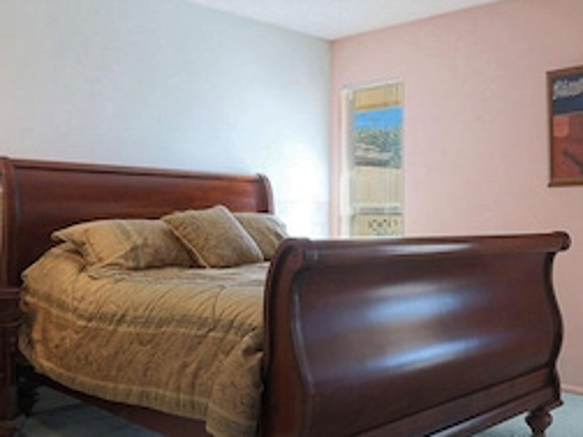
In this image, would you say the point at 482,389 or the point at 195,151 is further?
the point at 195,151

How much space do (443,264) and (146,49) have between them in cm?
269

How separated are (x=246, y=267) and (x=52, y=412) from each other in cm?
128

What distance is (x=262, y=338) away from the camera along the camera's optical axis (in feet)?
6.95

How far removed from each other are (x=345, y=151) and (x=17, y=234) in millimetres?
2442

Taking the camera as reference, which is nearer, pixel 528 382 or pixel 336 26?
pixel 528 382

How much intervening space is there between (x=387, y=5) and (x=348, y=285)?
9.10ft

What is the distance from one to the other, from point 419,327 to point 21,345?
2.19 meters

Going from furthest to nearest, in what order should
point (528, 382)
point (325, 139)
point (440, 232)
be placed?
point (325, 139)
point (440, 232)
point (528, 382)

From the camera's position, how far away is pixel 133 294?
2855 mm

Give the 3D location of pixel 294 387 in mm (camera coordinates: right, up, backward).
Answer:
(28, -505, -1988)

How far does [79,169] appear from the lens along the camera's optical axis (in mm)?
4041

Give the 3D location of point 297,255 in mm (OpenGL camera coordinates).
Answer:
(34, -109, -1967)

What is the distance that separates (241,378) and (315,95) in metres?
3.46

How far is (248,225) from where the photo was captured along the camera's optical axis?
413 cm

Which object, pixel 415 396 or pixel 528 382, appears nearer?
pixel 415 396

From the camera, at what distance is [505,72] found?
4.05 m

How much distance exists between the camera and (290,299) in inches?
79.3

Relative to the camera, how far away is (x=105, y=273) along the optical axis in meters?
3.27

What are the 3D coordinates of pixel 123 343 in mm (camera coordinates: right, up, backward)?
(-621, -492, -2779)

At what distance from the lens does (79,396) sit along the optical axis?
3305 mm

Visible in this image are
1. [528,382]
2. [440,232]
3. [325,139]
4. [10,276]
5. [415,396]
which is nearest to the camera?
[415,396]

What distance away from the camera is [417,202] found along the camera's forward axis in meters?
4.66
